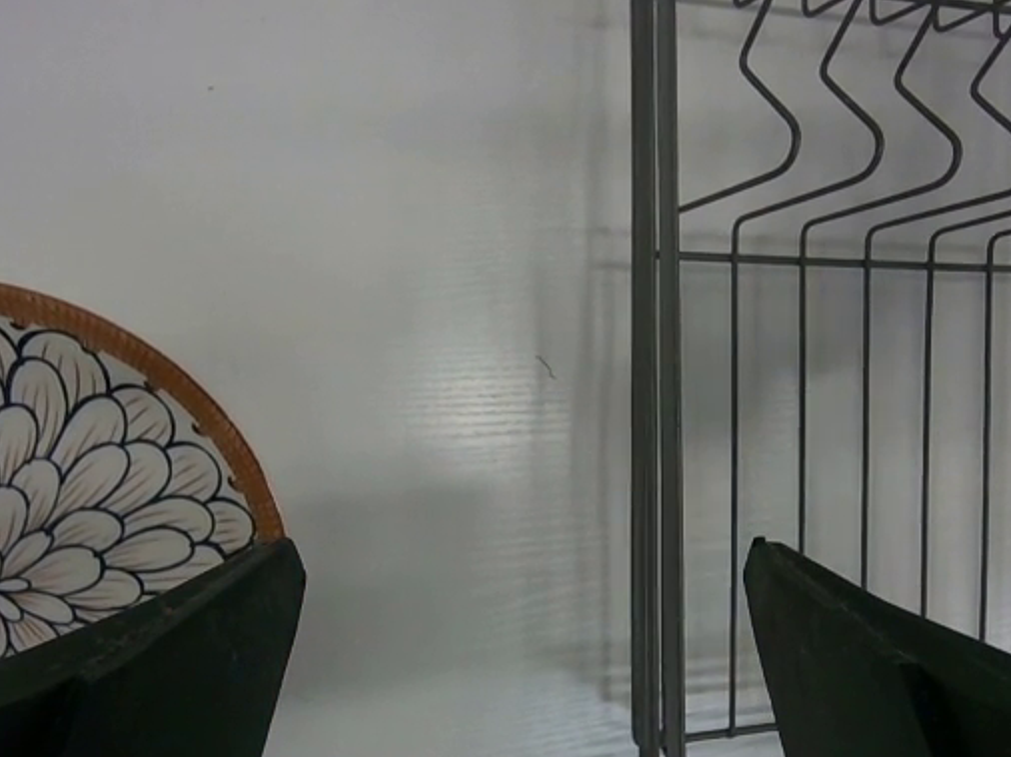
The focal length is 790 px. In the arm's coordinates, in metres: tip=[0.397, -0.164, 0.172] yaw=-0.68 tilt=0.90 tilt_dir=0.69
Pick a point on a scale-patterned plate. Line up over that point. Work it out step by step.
Scale-patterned plate: pixel (82, 480)
Where the gripper would land: (432, 509)
Error right in the picture: about -0.120 m
Error up in the picture: about 0.013 m
Picture right, in the arm's axes = (cos(yaw), sin(yaw)) = (cos(-0.68), sin(-0.68)) = (0.778, -0.629)
Picture up, in the arm's axes = (-sin(yaw), cos(yaw)) = (0.629, 0.778)
Move = error right * picture right + error up * picture up = -0.120 * (0.778, -0.629) + 0.013 * (0.629, 0.778) = (-0.085, 0.086) m
Goal = tip + move = (0.397, -0.164) + (-0.085, 0.086) = (0.312, -0.078) m
Length of the move = sqrt((-0.085)^2 + 0.086^2) = 0.121 m
Lined up already (within 0.02 m)? 0.121 >= 0.02, so no
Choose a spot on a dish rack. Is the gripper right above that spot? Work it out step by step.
Dish rack: pixel (896, 230)
Where the gripper would land: (432, 509)
Error right in the picture: about 0.203 m
Error up in the picture: about 0.120 m
Picture right, in the arm's axes = (cos(yaw), sin(yaw)) = (cos(-0.68), sin(-0.68)) = (0.778, -0.629)
Picture up, in the arm's axes = (-sin(yaw), cos(yaw)) = (0.629, 0.778)
Move = error right * picture right + error up * picture up = 0.203 * (0.778, -0.629) + 0.120 * (0.629, 0.778) = (0.233, -0.034) m
Goal = tip + move = (0.397, -0.164) + (0.233, -0.034) = (0.630, -0.198) m
Length of the move = sqrt(0.233^2 + (-0.034)^2) = 0.235 m
Lined up (within 0.02 m)? 0.235 >= 0.02, so no
